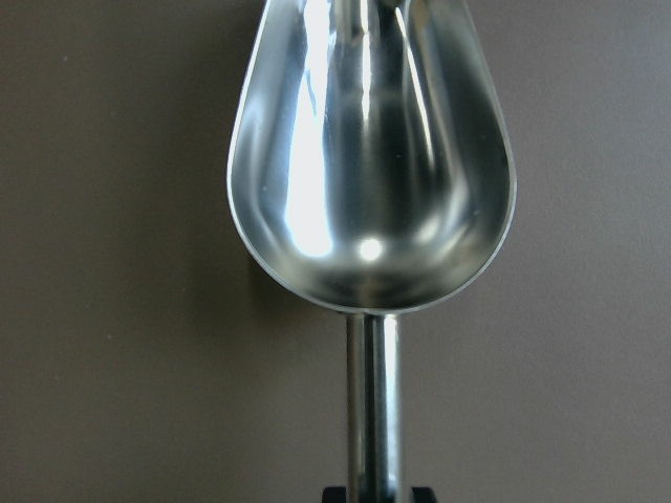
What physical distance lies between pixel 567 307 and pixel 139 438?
19.1 centimetres

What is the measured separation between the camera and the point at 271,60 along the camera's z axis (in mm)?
162

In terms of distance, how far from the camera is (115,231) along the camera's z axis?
205 millimetres

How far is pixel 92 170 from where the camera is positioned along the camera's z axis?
0.205 metres

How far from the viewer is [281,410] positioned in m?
0.206

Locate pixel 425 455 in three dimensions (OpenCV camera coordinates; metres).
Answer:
(0.038, 0.088, 0.207)

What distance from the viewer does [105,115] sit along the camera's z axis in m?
0.206

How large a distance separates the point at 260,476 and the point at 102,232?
123mm

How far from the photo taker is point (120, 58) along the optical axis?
0.675ft

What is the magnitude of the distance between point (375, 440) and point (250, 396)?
7.9 centimetres

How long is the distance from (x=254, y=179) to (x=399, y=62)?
2.64 inches

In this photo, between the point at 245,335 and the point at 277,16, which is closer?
the point at 277,16

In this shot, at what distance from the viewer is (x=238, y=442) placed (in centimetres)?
20.5

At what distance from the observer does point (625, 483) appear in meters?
0.208

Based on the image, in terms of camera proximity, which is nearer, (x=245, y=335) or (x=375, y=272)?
(x=375, y=272)

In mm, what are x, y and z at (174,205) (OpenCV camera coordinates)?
(-69, -19, 206)

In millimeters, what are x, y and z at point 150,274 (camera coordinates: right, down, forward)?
(-79, 10, 206)

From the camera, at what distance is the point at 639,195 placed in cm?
21.0

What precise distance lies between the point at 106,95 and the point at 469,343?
0.187 meters

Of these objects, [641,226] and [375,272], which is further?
[641,226]

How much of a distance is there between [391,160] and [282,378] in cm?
10.3
